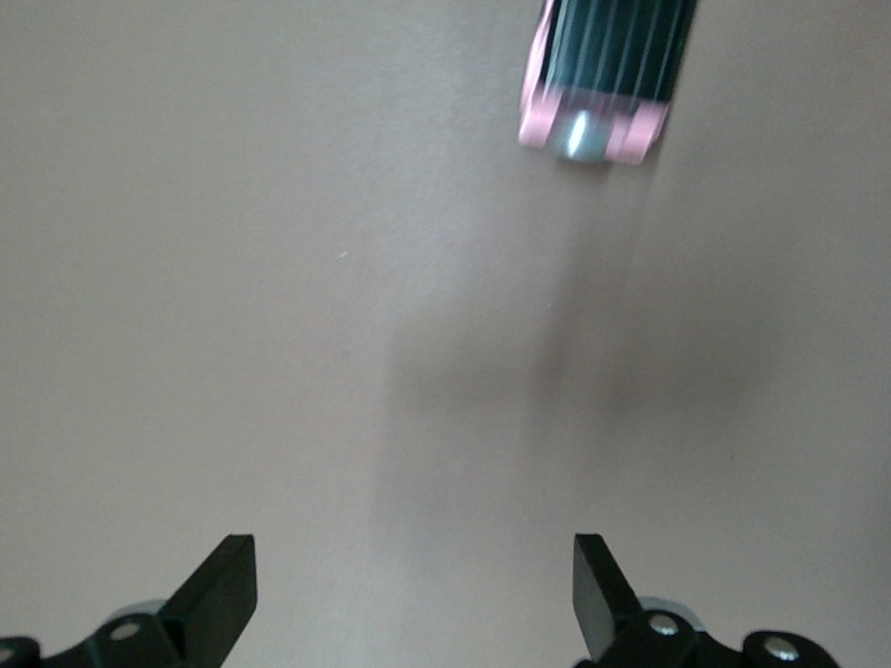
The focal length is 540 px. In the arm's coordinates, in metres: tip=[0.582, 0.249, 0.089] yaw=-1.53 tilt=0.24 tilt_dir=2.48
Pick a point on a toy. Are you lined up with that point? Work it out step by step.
Toy: pixel (609, 77)
Going straight down, the gripper lands at: (459, 418)
Gap right in the image ≈ 0.055 m
Gap up in the image ≈ 0.137 m
Image right, in the arm's axes = (cos(yaw), sin(yaw)) = (cos(-1.53), sin(-1.53)) = (0.041, -0.999)
Image up, in the arm's axes = (-sin(yaw), cos(yaw)) = (0.999, 0.041)
Move = gap right × image right + gap up × image up = 0.055 × (0.041, -0.999) + 0.137 × (0.999, 0.041) = (0.139, -0.049) m
Target = tip + move = (0.582, 0.249) + (0.139, -0.049) = (0.721, 0.200) m
Distance to move = √(0.139² + (-0.049)²) = 0.147 m
Lined up (within 0.02 m)? 0.147 ≥ 0.02, so no
